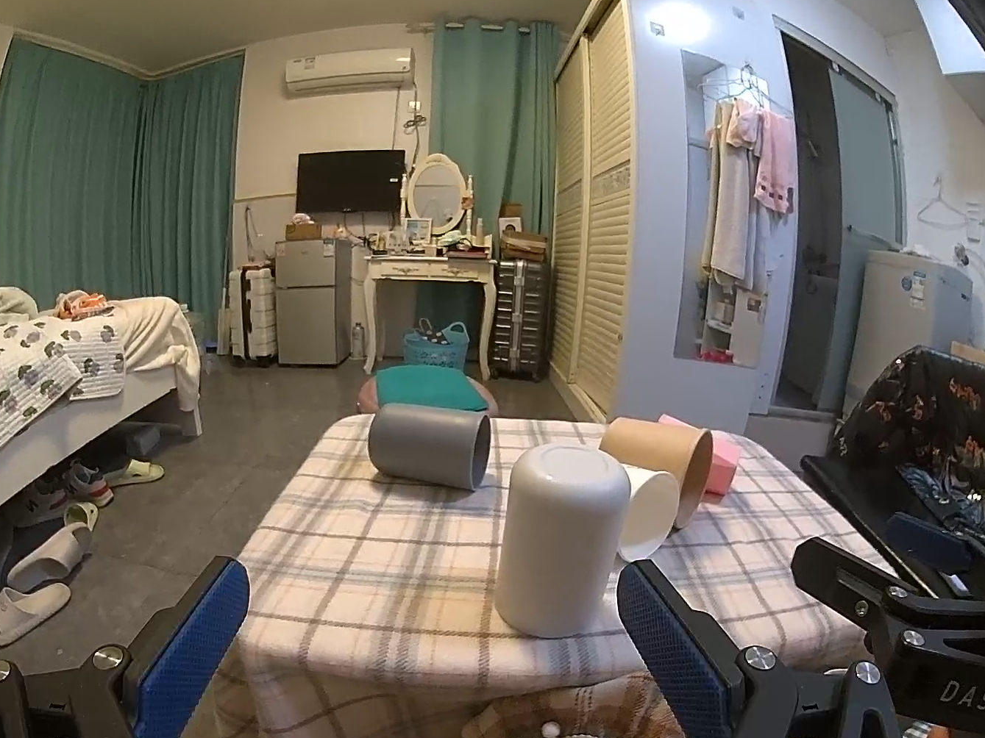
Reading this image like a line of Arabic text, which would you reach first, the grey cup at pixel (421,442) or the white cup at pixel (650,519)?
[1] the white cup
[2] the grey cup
1
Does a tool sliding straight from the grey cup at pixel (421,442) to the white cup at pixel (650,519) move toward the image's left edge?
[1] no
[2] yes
1
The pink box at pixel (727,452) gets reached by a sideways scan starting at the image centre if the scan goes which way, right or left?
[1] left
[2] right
2
